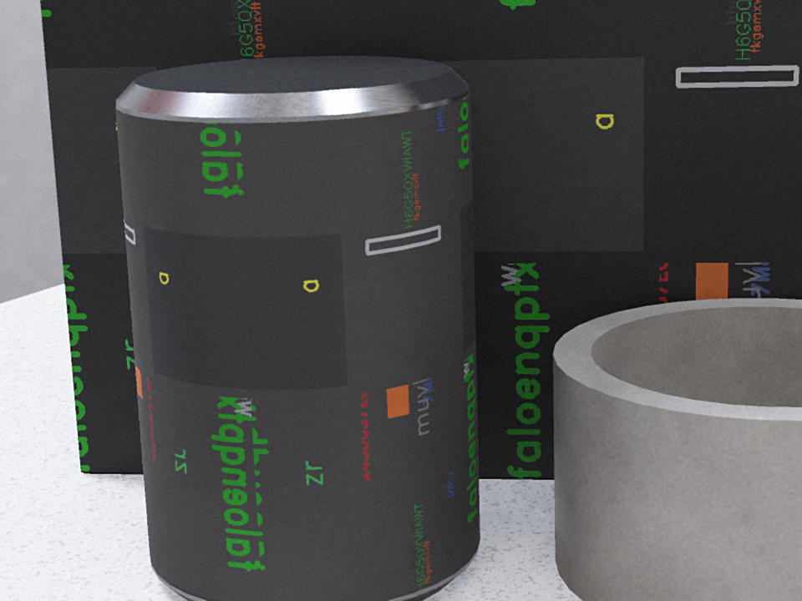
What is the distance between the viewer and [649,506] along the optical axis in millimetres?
325

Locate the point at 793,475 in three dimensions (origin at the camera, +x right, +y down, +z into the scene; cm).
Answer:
(7.4, 3.3, 31.2)

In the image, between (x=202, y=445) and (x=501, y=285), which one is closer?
(x=202, y=445)

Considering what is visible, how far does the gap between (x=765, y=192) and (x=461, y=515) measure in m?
0.110

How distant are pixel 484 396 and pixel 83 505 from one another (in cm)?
10.4

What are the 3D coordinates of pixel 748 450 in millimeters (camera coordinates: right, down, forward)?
(66, 28, 312)

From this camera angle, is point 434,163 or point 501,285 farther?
point 501,285

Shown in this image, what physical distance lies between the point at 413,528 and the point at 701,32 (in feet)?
0.447

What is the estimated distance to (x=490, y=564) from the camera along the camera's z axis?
1.205 ft

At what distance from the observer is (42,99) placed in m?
2.728

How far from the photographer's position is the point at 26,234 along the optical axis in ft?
9.124

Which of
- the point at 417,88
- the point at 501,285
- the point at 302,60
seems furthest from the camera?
the point at 501,285

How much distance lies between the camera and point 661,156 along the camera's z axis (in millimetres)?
392

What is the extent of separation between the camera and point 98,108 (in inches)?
16.01

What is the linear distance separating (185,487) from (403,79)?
0.309 ft

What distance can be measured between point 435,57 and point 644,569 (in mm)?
135

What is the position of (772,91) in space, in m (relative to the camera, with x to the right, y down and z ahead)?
(0.087, -0.049, 0.385)

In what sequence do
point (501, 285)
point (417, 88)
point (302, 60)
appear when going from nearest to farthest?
point (417, 88) → point (302, 60) → point (501, 285)

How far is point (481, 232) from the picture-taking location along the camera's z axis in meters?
0.402

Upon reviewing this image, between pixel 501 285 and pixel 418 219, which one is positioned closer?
pixel 418 219

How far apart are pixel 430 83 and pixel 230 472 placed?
8.8 centimetres

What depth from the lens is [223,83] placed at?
0.332 metres

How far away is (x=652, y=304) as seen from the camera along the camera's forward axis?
402mm
